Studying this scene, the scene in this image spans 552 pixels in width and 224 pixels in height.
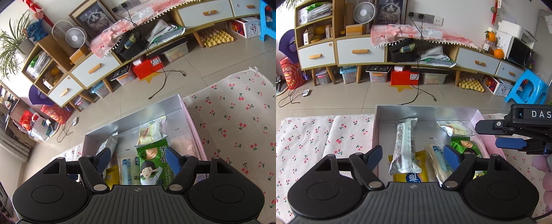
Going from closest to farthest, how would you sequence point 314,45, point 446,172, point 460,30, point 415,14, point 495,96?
point 446,172
point 314,45
point 415,14
point 460,30
point 495,96

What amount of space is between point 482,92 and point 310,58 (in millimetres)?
1558

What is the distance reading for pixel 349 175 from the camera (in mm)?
183

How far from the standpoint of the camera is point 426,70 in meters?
0.94

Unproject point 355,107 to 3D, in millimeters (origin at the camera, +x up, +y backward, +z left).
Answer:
(65, -777, 374)

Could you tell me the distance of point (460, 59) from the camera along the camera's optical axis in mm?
892

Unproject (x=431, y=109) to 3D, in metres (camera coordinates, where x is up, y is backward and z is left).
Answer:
(0.018, -0.281, -0.040)

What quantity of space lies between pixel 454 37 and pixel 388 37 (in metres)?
0.50

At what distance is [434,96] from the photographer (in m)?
0.96

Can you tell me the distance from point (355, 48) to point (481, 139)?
35.46 inches

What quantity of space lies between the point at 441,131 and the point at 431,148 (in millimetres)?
75

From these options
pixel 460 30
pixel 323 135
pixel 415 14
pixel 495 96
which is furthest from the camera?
pixel 495 96

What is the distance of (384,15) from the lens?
788 mm

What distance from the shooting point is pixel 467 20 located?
0.87m

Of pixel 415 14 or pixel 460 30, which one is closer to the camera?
pixel 415 14

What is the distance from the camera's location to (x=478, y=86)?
113.4 centimetres

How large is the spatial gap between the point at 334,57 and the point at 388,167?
3.034 ft

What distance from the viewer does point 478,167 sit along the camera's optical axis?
3.33 inches

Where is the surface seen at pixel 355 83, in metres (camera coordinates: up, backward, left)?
(0.283, -0.970, 0.480)

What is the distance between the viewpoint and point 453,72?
1124 millimetres

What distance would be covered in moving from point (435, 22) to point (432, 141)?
3.592 ft

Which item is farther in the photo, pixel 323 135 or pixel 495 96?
pixel 495 96
